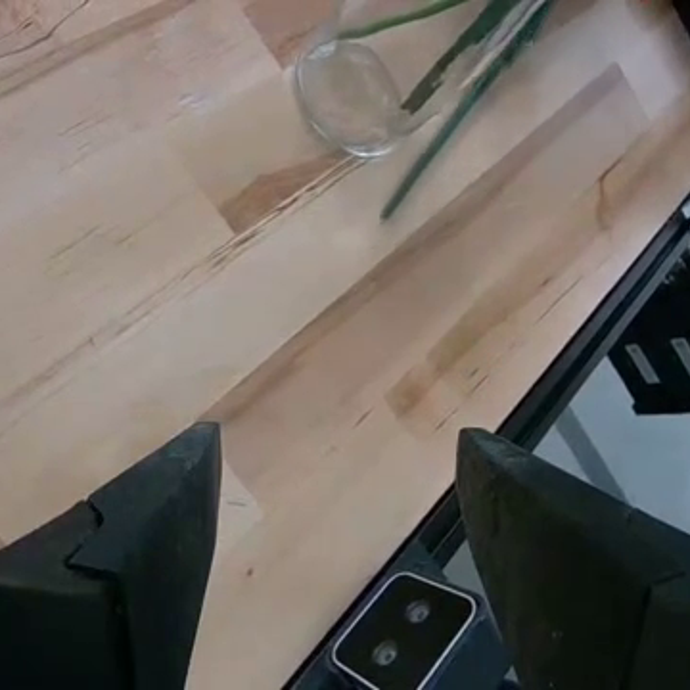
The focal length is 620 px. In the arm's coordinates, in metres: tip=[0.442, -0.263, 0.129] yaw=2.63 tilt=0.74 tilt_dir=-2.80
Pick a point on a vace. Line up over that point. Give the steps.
Vace: pixel (349, 94)
Spot straight below the gripper: (143, 461)
Gap right in the picture ≈ 0.082 m
Gap up in the picture ≈ 0.157 m
Picture right, in the arm's axes = (cos(yaw), sin(yaw)) = (cos(2.63), sin(2.63)) = (-0.872, 0.490)
Picture up, in the arm's axes = (-sin(yaw), cos(yaw)) = (-0.490, -0.872)
Move = gap right * picture right + gap up * picture up = 0.082 * (-0.872, 0.490) + 0.157 * (-0.490, -0.872) = (-0.148, -0.097) m
Target = tip + move = (0.442, -0.263) + (-0.148, -0.097) = (0.294, -0.360) m
Length of the move = sqrt((-0.148)^2 + (-0.097)^2) = 0.177 m
Lined up before moving (within 0.02 m)? 0.177 >= 0.02, so no
